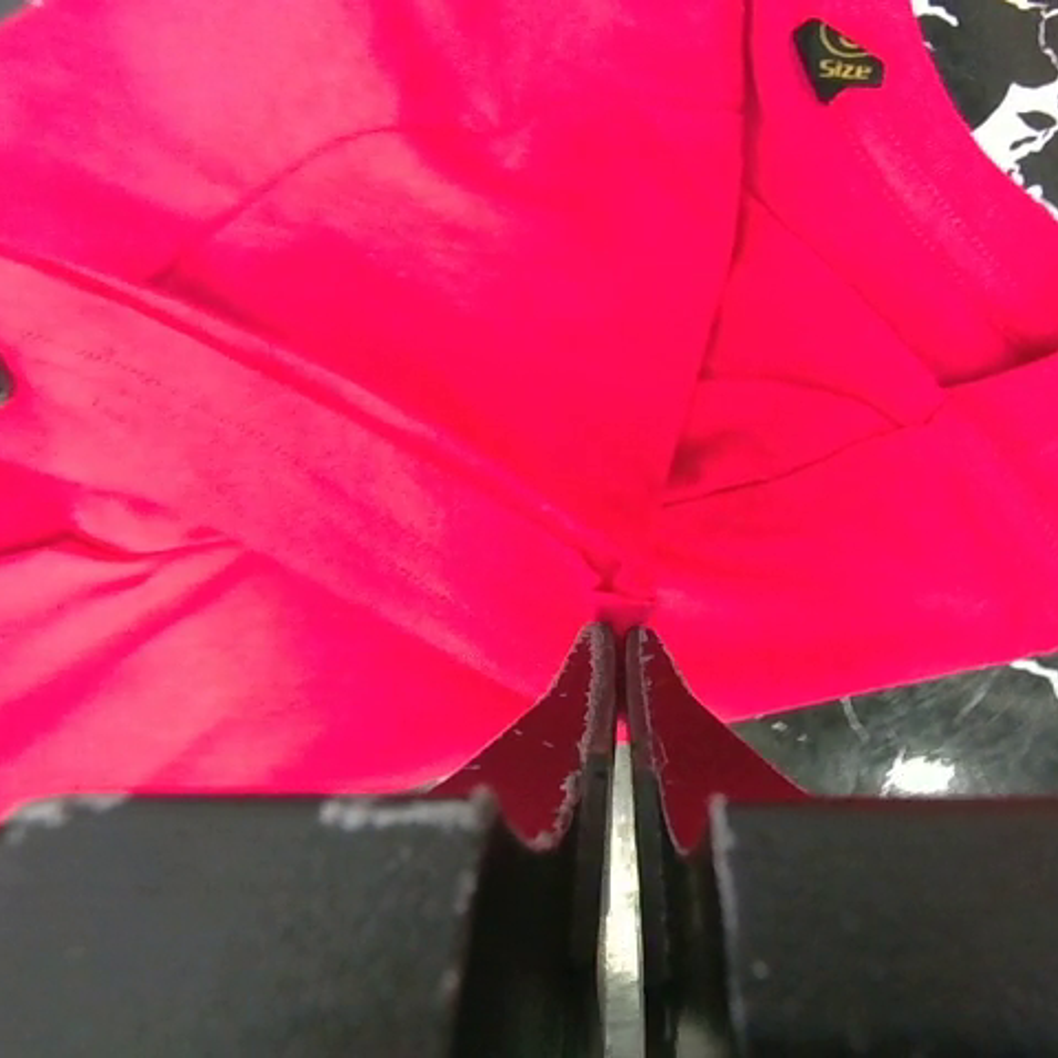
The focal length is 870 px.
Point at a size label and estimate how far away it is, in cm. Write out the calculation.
Position in the image: (836, 60)
Edge pixels: (806, 69), (861, 47)
Size in pixels = sqrt((861 - 806)^2 + (69 - 47)^2) = 59 px
True size ≈ 1.2 cm
Distance = focal length * true size / size in pixels = 870 * 1.2 / 59 = 17.7 cm
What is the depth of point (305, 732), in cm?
21.9
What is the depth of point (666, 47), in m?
0.180
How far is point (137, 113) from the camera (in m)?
0.200
